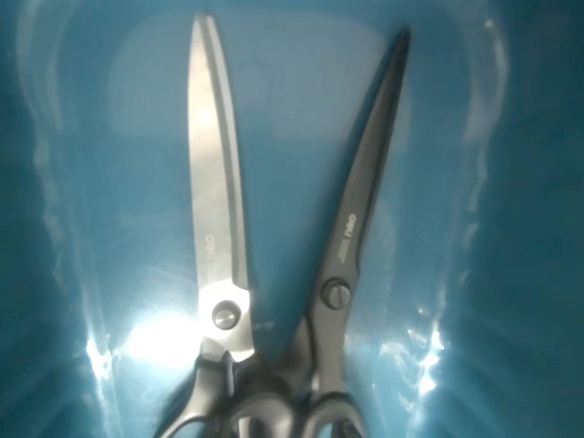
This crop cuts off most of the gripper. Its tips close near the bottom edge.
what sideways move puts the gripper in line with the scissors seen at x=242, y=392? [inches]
left: 0.5 inches
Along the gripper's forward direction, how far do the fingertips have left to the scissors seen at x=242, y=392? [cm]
0.8 centimetres
